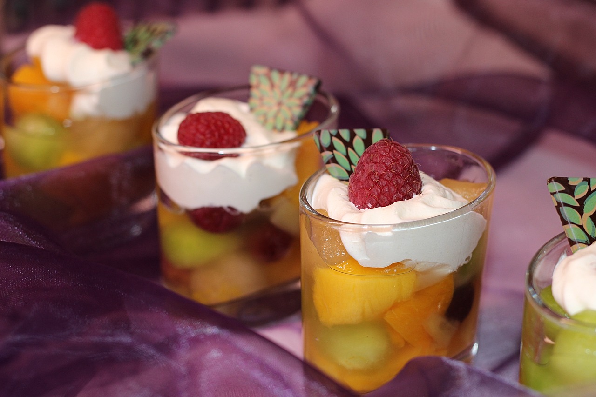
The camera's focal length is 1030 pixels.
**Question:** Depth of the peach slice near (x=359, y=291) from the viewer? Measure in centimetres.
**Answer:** 35.8 centimetres

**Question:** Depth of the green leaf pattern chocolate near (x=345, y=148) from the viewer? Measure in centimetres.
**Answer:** 39.6 centimetres

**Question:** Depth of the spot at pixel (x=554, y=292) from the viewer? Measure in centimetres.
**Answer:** 34.0 centimetres

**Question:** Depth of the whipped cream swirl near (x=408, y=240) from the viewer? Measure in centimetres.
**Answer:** 35.1 centimetres

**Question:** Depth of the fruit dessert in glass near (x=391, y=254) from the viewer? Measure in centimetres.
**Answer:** 35.2 centimetres

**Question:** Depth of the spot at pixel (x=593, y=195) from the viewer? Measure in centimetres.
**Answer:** 35.8 centimetres

